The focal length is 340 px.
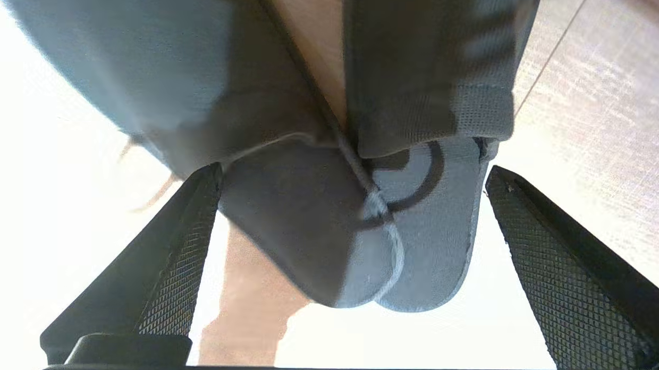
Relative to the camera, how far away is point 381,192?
19.2cm

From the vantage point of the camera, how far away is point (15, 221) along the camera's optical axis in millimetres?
198

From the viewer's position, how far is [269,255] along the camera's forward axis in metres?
0.192

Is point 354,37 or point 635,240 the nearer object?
point 354,37

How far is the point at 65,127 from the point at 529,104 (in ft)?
0.887

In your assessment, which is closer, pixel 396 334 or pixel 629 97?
pixel 629 97

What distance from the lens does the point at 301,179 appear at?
17.1cm

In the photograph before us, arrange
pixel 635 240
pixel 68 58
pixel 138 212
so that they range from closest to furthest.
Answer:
pixel 68 58 → pixel 138 212 → pixel 635 240

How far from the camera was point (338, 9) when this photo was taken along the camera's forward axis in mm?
178

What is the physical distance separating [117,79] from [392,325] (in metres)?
0.246

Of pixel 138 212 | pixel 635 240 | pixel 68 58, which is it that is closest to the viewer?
pixel 68 58

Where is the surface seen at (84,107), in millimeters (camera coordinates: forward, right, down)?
(179, -129, -41)

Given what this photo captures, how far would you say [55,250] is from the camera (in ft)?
0.682

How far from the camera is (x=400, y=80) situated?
171 millimetres

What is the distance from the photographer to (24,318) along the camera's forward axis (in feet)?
0.732

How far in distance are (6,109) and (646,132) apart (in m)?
0.389

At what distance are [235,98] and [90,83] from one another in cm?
8.1

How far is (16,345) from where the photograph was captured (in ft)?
0.755

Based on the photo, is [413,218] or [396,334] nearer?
[413,218]

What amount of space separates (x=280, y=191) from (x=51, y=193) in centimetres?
13.7

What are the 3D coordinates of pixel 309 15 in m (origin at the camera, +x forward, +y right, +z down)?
(0.177, -0.011, -0.088)

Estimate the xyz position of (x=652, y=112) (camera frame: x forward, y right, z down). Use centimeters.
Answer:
(22.7, 21.8, -4.9)

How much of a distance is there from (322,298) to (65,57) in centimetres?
18.3
